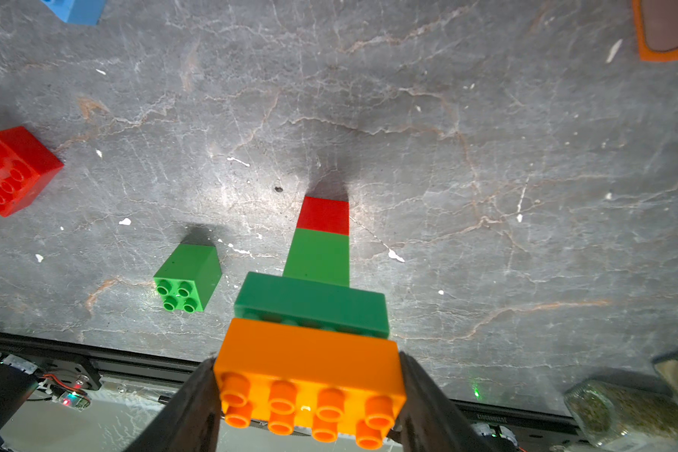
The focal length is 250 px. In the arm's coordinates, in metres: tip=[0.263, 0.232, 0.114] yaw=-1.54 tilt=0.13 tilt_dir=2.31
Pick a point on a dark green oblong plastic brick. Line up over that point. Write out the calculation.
Dark green oblong plastic brick: pixel (310, 304)
Where the gripper would land: (310, 371)
Error right in the image ≈ -0.003 m
Error up in the image ≈ 0.012 m
Image right, in the arm's axes = (cos(yaw), sin(yaw)) = (cos(-1.54), sin(-1.54)) = (0.031, -1.000)
Image up, in the arm's axes = (-sin(yaw), cos(yaw)) = (1.000, 0.031)
Move = error right * image right + error up * image up = -0.003 * (0.031, -1.000) + 0.012 * (1.000, 0.031) = (0.012, 0.003) m
Goal = tip + move = (0.263, 0.232) + (0.012, 0.003) = (0.275, 0.235) m
Distance to move = sqrt(0.012^2 + 0.003^2) = 0.012 m
Lined up before the move (within 0.02 m)? 0.012 < 0.02, so yes
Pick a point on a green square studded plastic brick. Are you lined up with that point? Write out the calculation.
Green square studded plastic brick: pixel (189, 275)
Where the gripper would land: (310, 371)
Error right in the image ≈ -0.097 m
Error up in the image ≈ -0.033 m (as if seen from straight overhead; perspective puts the point's pixel above the landing spot)
Image right, in the arm's axes = (cos(yaw), sin(yaw)) = (cos(-1.54), sin(-1.54)) = (0.031, -1.000)
Image up, in the arm's axes = (-sin(yaw), cos(yaw)) = (1.000, 0.031)
Move = error right * image right + error up * image up = -0.097 * (0.031, -1.000) + (-0.033) * (1.000, 0.031) = (-0.036, 0.096) m
Goal = tip + move = (0.263, 0.232) + (-0.036, 0.096) = (0.227, 0.328) m
Distance to move = sqrt((-0.036)^2 + 0.096^2) = 0.103 m
Lined up (within 0.02 m)? 0.103 >= 0.02, so no
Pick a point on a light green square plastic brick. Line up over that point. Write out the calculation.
Light green square plastic brick: pixel (318, 255)
Where the gripper would land: (310, 371)
Error right in the image ≈ -0.002 m
Error up in the image ≈ 0.010 m
Image right, in the arm's axes = (cos(yaw), sin(yaw)) = (cos(-1.54), sin(-1.54)) = (0.031, -1.000)
Image up, in the arm's axes = (-sin(yaw), cos(yaw)) = (1.000, 0.031)
Move = error right * image right + error up * image up = -0.002 * (0.031, -1.000) + 0.010 * (1.000, 0.031) = (0.010, 0.002) m
Goal = tip + move = (0.263, 0.232) + (0.010, 0.002) = (0.273, 0.234) m
Distance to move = sqrt(0.010^2 + 0.002^2) = 0.010 m
Lined up before the move (within 0.02 m)? 0.010 < 0.02, so yes
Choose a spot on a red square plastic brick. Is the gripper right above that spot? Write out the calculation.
Red square plastic brick: pixel (324, 214)
Where the gripper would land: (310, 371)
Error right in the image ≈ -0.001 m
Error up in the image ≈ 0.013 m
Image right, in the arm's axes = (cos(yaw), sin(yaw)) = (cos(-1.54), sin(-1.54)) = (0.031, -1.000)
Image up, in the arm's axes = (-sin(yaw), cos(yaw)) = (1.000, 0.031)
Move = error right * image right + error up * image up = -0.001 * (0.031, -1.000) + 0.013 * (1.000, 0.031) = (0.013, 0.001) m
Goal = tip + move = (0.263, 0.232) + (0.013, 0.001) = (0.276, 0.233) m
Distance to move = sqrt(0.013^2 + 0.001^2) = 0.013 m
Lined up (within 0.02 m)? 0.013 < 0.02, so yes
